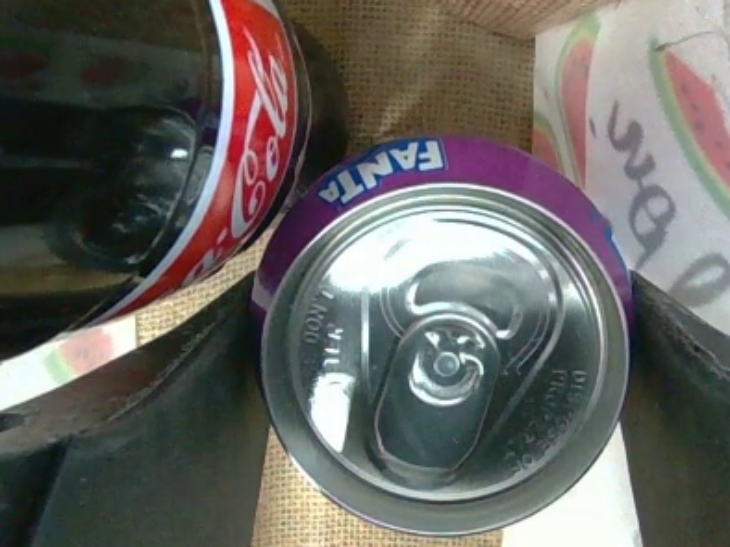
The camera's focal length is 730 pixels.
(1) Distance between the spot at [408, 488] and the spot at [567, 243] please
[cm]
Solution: A string stretched from the spot at [408, 488] to the spot at [567, 243] would measure 4.4 cm.
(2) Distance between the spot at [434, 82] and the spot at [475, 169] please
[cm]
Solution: A string stretched from the spot at [434, 82] to the spot at [475, 169] would measure 11.1 cm.
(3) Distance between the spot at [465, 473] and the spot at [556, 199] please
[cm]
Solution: A string stretched from the spot at [465, 473] to the spot at [556, 199] would measure 4.3 cm.
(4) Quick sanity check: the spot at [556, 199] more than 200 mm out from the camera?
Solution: No.
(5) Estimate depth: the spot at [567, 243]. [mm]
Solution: The depth of the spot at [567, 243] is 103 mm.
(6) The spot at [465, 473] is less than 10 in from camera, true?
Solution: Yes.
